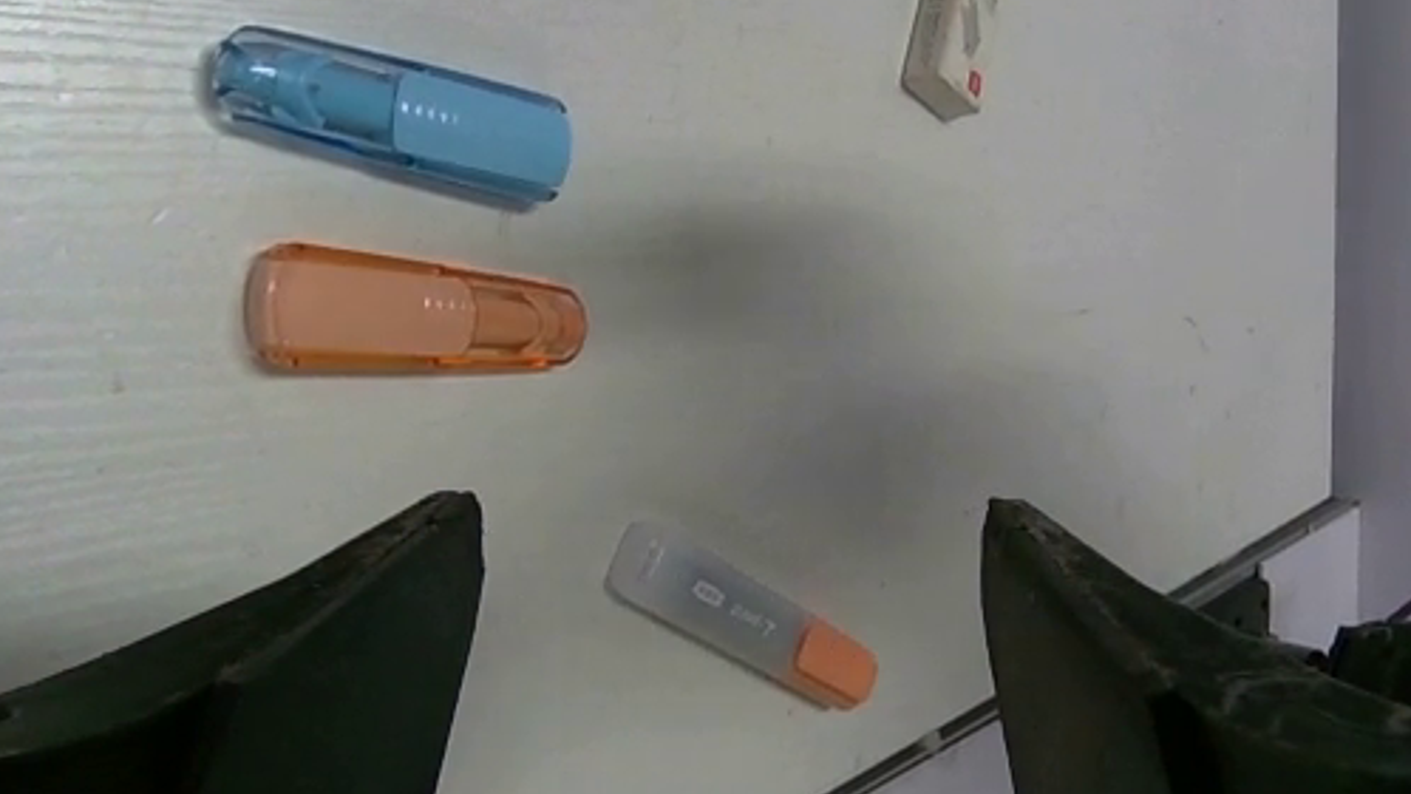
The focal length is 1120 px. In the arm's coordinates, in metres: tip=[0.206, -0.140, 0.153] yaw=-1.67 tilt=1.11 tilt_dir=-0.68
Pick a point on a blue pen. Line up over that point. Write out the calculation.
Blue pen: pixel (432, 123)
Going straight down, the gripper lands at: (270, 454)
Offset right in the picture ≈ 0.031 m
Offset up in the picture ≈ 0.075 m
Picture right, in the arm's axes = (cos(yaw), sin(yaw)) = (cos(-1.67), sin(-1.67)) = (-0.099, -0.995)
Picture up, in the arm's axes = (-sin(yaw), cos(yaw)) = (0.995, -0.099)
Move = offset right × picture right + offset up × picture up = 0.031 × (-0.099, -0.995) + 0.075 × (0.995, -0.099) = (0.072, -0.038) m
New position = tip + move = (0.206, -0.140) + (0.072, -0.038) = (0.278, -0.178) m
Distance to move = √(0.072² + (-0.038)²) = 0.081 m
Already lined up (within 0.02 m)? 0.081 ≥ 0.02, so no
